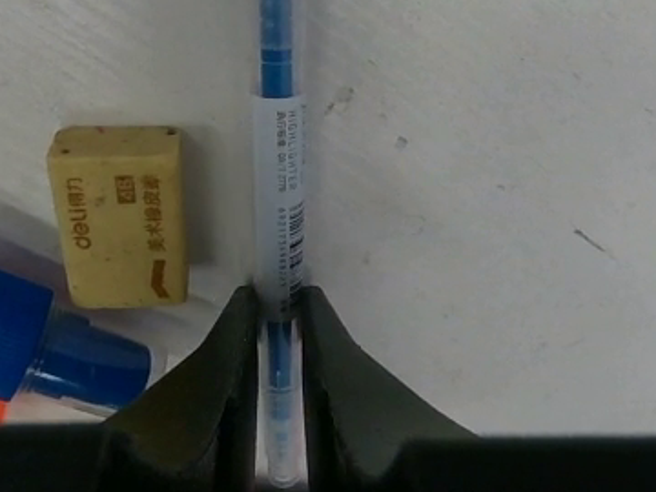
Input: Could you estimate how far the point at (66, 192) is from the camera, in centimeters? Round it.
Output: 12
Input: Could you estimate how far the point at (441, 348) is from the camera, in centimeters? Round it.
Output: 17
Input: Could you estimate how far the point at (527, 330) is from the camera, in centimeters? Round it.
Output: 17
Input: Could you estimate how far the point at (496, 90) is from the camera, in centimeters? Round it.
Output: 13
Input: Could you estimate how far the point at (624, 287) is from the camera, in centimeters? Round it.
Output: 16
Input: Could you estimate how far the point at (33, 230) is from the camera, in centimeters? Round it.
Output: 14
